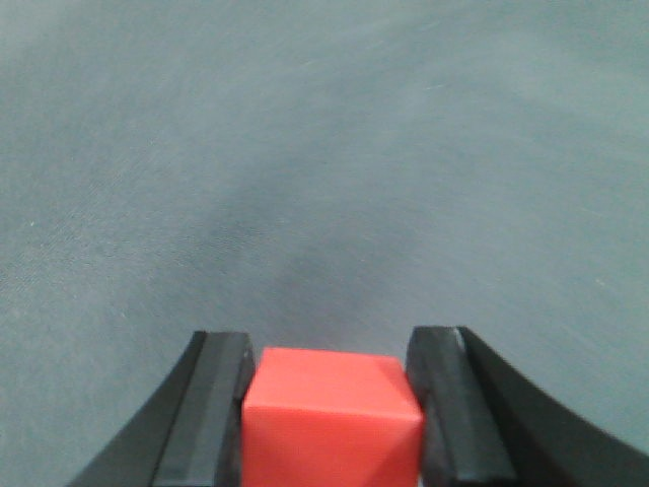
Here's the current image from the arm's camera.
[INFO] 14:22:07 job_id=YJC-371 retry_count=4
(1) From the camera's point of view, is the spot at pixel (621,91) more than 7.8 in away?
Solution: yes
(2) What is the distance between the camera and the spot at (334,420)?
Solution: 3.7 in
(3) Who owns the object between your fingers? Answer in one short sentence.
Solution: I can't tell who owns it from the photo.
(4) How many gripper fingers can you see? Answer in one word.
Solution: Two
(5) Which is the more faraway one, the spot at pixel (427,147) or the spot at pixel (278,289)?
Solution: the spot at pixel (427,147)
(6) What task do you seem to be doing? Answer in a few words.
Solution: gripping a red block
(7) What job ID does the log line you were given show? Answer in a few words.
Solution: YJC-371
